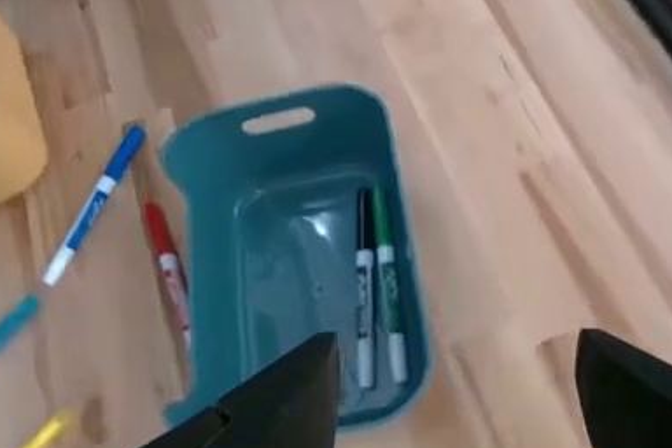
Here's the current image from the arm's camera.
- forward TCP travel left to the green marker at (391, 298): 238 millimetres
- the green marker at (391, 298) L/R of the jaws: left
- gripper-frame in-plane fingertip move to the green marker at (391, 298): 24 millimetres to the left, 100 millimetres down
